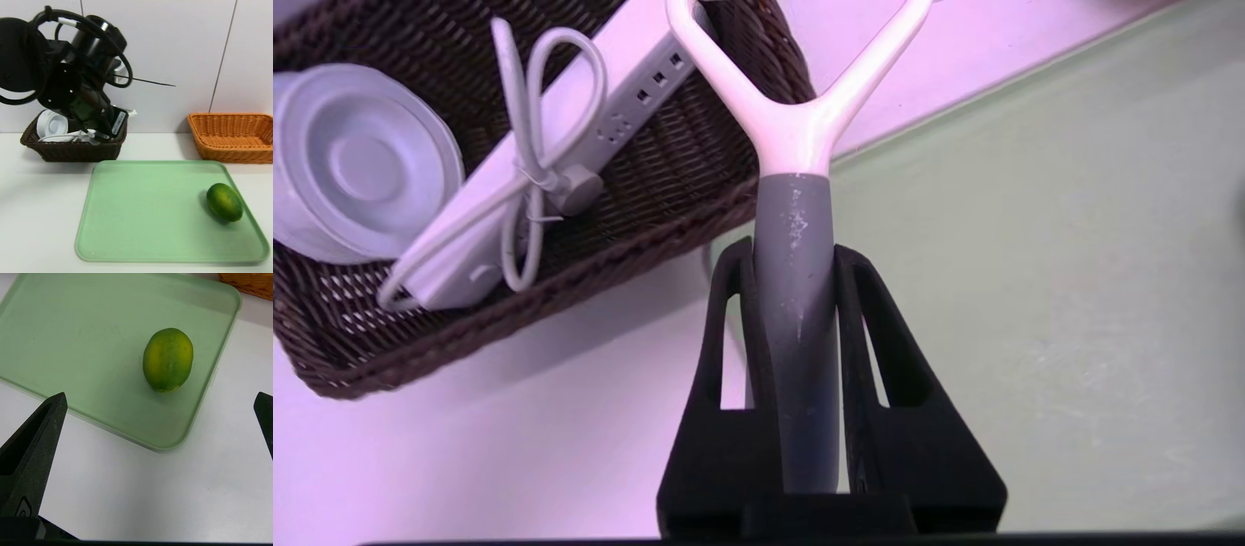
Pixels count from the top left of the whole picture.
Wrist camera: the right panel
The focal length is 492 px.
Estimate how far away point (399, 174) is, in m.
0.28
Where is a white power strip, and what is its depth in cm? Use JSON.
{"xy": [577, 145], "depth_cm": 25.8}
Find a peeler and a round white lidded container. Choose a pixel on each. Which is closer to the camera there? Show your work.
Peeler: at (796, 228), depth ≈ 11.8 cm
Round white lidded container: at (357, 163), depth ≈ 25.5 cm
Comparison: 11.8 < 25.5
Answer: peeler
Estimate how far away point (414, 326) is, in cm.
29.3
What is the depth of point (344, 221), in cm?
24.4
